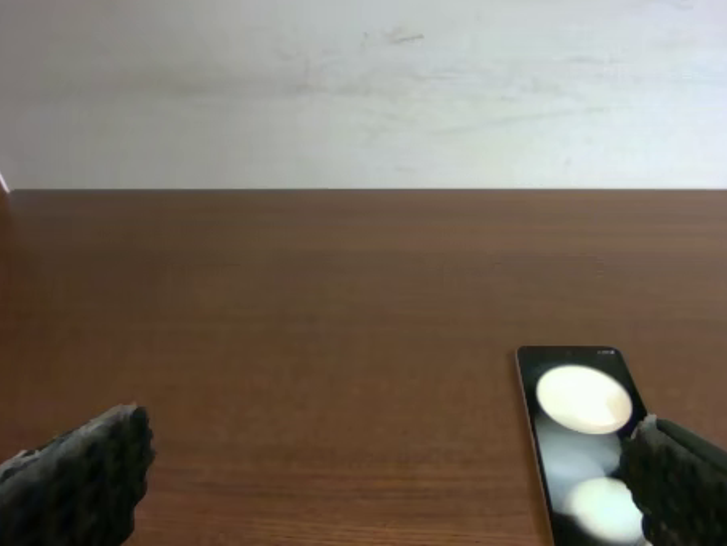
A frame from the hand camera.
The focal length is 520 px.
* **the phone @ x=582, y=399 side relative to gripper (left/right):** Right.
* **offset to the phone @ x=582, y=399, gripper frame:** Right 115 mm, then down 150 mm, then forward 182 mm.
